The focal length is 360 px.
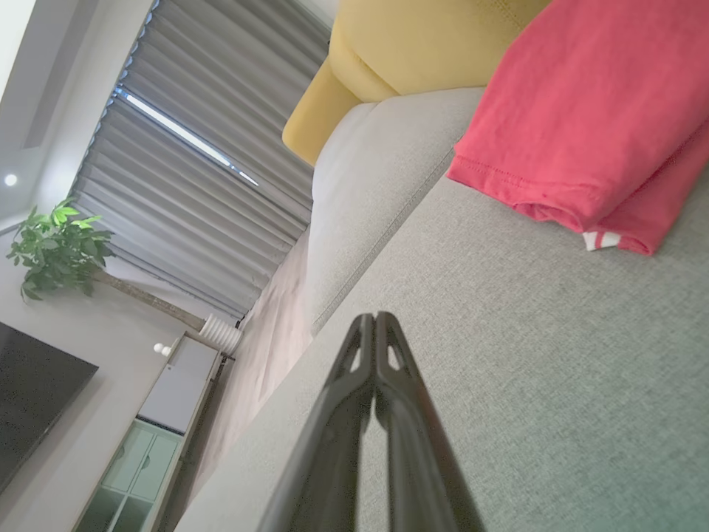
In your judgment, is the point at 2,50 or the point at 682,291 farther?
the point at 2,50

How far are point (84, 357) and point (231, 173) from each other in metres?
1.968

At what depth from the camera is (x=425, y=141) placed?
0.618 m

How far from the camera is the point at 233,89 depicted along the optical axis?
329.7 centimetres

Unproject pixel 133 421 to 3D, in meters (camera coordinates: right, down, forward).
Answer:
(-1.329, 0.933, 2.149)

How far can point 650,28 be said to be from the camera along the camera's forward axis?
171 mm

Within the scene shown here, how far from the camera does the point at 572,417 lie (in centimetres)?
14.3

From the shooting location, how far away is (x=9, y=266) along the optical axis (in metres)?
2.906

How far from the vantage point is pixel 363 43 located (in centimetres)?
119.2

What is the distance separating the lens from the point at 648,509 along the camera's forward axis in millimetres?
108

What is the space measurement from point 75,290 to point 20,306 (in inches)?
17.39

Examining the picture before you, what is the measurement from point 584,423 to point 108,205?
4300 mm

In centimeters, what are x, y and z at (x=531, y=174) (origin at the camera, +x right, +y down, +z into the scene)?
(10.1, -5.2, 20.8)

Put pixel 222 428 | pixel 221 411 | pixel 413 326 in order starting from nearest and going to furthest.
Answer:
pixel 413 326
pixel 222 428
pixel 221 411

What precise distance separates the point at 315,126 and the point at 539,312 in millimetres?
2676

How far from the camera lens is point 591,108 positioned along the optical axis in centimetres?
18.2

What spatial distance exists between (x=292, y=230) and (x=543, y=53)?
12.097 ft

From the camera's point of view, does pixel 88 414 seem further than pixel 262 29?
No

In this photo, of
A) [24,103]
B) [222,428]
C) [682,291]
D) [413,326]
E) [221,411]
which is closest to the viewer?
[682,291]

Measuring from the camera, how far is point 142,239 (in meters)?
3.758

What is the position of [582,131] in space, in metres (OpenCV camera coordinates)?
(0.115, -0.068, 0.182)

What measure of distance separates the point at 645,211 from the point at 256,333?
3010 mm

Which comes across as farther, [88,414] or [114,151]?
[114,151]
